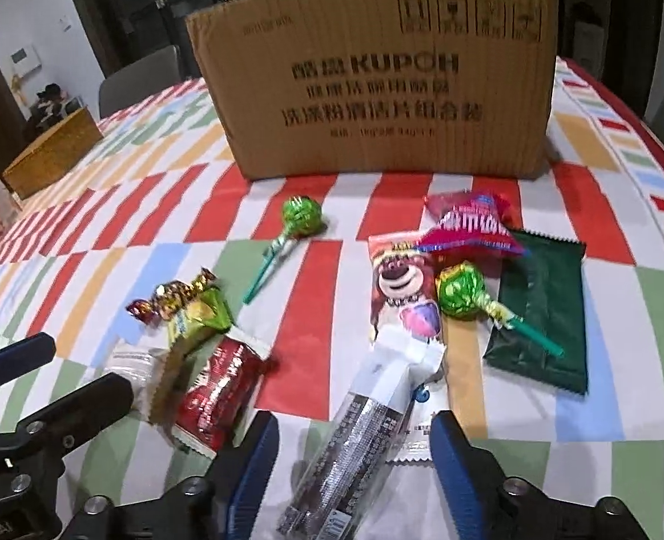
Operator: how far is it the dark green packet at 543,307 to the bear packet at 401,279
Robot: 2.9 inches.
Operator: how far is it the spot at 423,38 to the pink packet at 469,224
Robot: 4.6 inches.
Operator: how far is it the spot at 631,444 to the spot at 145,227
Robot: 14.8 inches.
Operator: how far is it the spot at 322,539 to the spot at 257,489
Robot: 1.7 inches.
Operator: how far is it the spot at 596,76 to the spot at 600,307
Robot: 143.1 inches.
